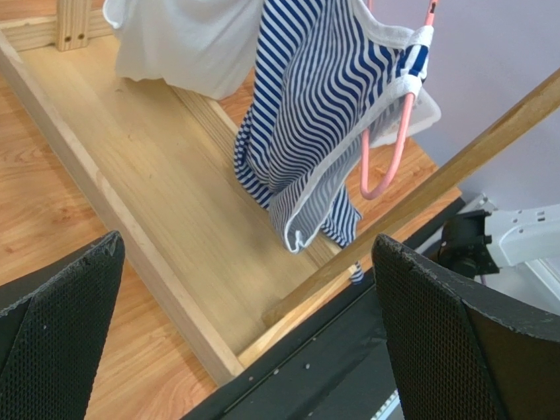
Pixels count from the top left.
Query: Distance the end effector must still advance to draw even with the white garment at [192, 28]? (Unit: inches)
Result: 13.8 inches
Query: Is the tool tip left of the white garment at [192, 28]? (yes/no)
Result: No
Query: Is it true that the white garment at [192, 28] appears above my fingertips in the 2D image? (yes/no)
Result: Yes
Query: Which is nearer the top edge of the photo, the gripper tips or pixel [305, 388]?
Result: The gripper tips
